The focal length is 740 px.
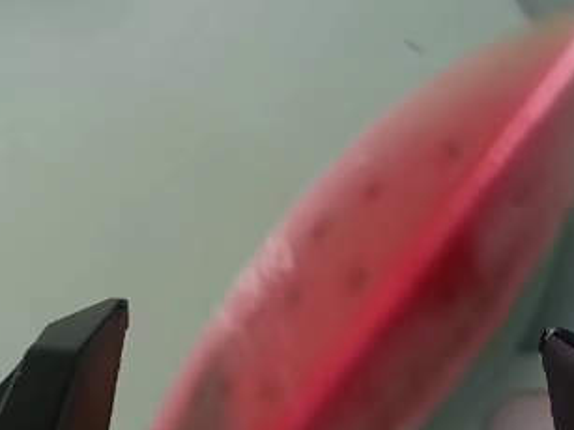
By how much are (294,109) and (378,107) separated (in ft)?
0.061

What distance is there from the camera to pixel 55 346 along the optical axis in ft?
0.330

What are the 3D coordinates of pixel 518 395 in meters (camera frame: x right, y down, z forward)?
(0.049, 0.038, 0.152)

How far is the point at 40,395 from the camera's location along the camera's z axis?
9.0 cm

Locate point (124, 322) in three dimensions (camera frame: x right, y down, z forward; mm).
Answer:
(-27, 18, 123)

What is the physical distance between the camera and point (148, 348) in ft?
0.575

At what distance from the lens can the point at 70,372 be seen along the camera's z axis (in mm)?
95

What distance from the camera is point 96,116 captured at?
176 millimetres

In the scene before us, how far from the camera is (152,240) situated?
17.4 cm

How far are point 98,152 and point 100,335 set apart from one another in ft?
0.252

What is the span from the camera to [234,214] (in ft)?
0.562

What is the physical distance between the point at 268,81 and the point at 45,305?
2.99 inches

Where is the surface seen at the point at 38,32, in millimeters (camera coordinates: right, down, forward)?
(-59, -43, 179)

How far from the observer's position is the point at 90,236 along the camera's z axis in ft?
0.579

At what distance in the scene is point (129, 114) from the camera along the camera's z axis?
17.5 cm
